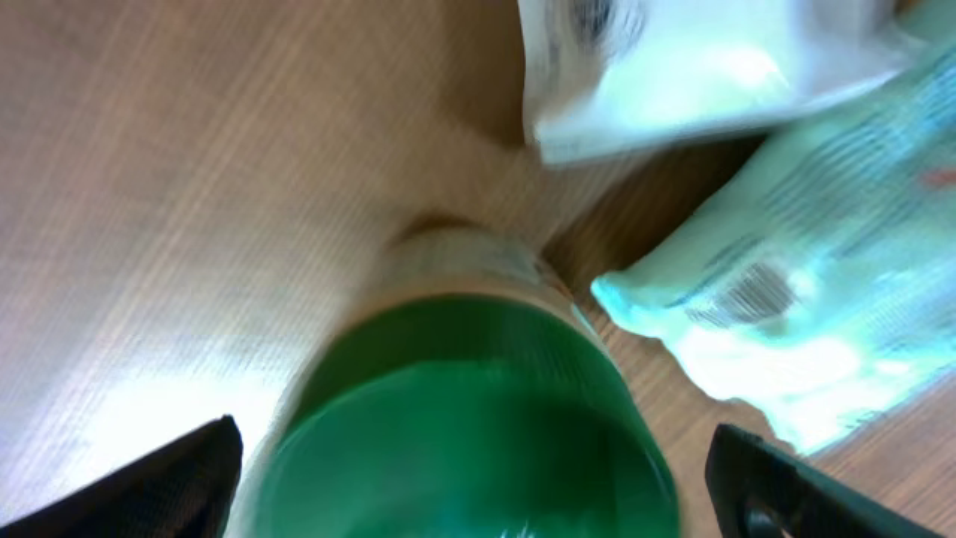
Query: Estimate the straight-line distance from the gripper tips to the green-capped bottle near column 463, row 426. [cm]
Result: 3.1 centimeters
